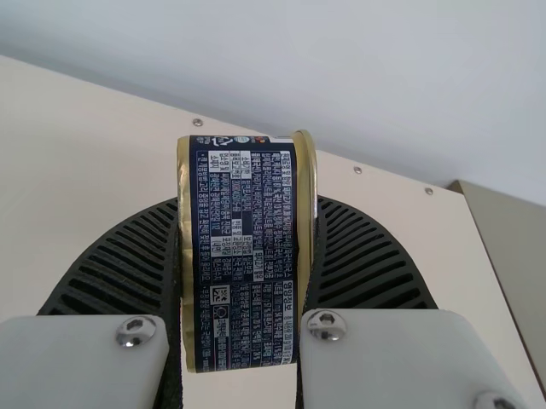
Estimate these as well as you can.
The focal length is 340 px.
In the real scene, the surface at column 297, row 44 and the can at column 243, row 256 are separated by 409 mm, point to point.
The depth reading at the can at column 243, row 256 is 109 mm.
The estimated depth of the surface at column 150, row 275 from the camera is 85 mm.
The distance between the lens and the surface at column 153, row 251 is 94 mm.
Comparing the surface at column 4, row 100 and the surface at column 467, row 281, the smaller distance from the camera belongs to the surface at column 4, row 100.
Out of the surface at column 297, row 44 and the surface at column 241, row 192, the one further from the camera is the surface at column 297, row 44.
